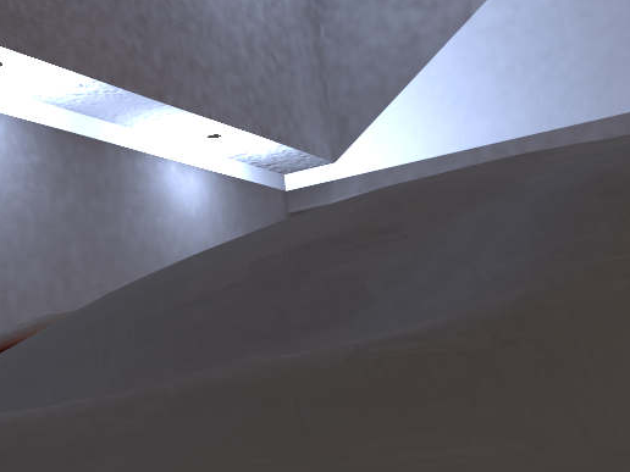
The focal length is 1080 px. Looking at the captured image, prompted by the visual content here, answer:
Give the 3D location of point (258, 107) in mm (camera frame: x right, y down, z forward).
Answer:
(-186, -423, 3593)

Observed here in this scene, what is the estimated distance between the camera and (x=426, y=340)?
272 mm

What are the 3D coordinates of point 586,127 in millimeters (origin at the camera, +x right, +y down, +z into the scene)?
(903, -361, 3563)

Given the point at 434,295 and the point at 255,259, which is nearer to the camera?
the point at 434,295

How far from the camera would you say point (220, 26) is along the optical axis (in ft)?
11.4

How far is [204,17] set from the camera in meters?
3.40

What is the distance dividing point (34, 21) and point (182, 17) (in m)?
0.67

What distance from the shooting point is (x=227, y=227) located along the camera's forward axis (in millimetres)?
3715

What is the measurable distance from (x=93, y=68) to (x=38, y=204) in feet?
1.28

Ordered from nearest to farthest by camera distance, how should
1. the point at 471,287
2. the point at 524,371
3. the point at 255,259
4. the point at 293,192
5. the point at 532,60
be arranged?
the point at 524,371 < the point at 471,287 < the point at 255,259 < the point at 532,60 < the point at 293,192

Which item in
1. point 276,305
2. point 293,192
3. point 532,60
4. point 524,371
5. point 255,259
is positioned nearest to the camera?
point 524,371

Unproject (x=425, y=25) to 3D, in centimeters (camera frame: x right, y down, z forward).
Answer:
(40, -76, 390)

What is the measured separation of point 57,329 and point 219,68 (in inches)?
120

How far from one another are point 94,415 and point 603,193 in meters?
0.17

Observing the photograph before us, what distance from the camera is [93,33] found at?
9.53 ft

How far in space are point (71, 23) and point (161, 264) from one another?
0.84 metres

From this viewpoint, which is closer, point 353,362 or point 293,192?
point 353,362

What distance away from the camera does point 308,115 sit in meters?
3.90

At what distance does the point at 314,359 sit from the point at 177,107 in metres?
2.97

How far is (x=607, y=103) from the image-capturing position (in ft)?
11.6

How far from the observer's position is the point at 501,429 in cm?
25

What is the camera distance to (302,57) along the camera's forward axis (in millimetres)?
3939
